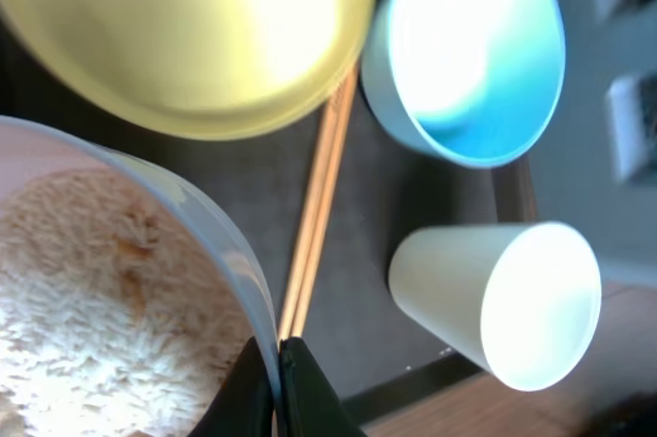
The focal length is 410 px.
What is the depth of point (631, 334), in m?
0.350
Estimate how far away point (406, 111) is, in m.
0.203
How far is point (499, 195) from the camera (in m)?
0.287
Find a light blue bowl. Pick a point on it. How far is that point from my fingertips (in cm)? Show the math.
Where the fingertips would meet: at (265, 358), depth ≈ 9.5 cm
Light blue bowl: at (464, 54), depth ≈ 26.1 cm
Forward = object depth - fingertip depth = 26.1 - 9.5 = 16.6 cm
Right of the fingertips ≈ 12.6 cm
Down from the fingertips ≈ -13.5 cm
Total distance = √(forward² + right² + down²) = √(16.6² + 12.6² + (-13.5)²) = 24.8 cm
